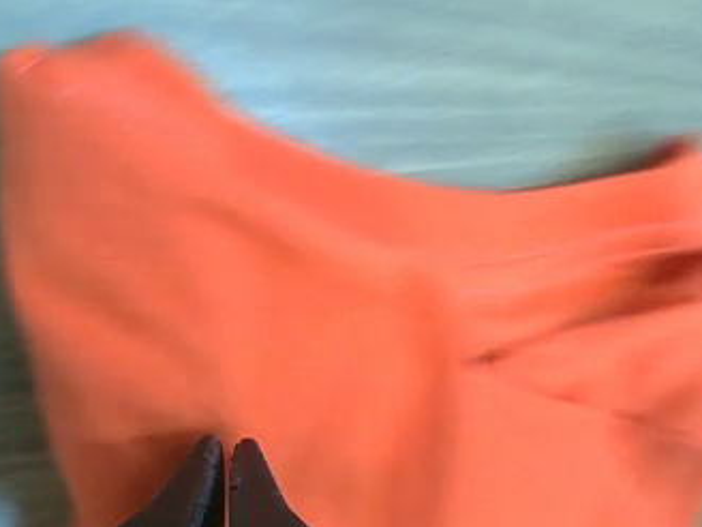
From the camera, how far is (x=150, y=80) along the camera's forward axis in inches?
5.83

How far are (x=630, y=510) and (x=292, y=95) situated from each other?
0.168 meters

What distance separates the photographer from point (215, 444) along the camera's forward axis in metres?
0.138

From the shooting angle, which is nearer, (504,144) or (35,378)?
(35,378)

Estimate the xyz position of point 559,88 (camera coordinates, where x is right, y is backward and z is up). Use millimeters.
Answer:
(53, -230, 45)

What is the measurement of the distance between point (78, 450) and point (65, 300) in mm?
28

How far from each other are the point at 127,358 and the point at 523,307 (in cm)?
11.1

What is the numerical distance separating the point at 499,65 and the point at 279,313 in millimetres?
88

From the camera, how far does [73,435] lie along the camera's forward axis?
0.476 feet

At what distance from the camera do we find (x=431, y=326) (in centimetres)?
19.9

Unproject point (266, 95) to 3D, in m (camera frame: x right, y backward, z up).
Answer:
(-0.018, -0.173, 0.034)

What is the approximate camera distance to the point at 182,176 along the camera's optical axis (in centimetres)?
15.1

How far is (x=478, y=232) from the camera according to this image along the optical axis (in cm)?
20.7

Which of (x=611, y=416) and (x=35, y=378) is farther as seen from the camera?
(x=611, y=416)

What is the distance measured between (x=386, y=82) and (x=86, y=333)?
9.0 centimetres

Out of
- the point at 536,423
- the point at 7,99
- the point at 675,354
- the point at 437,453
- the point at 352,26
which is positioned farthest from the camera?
the point at 675,354

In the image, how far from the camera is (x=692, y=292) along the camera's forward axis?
0.823 feet

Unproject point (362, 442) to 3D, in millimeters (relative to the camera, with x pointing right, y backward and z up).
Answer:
(3, -192, -41)

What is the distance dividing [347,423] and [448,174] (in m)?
0.065

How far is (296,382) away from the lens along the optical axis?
0.581 ft

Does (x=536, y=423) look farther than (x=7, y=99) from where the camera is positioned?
Yes

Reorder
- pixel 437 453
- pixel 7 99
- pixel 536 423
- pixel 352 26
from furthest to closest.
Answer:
pixel 536 423
pixel 437 453
pixel 352 26
pixel 7 99

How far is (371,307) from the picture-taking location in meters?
0.188
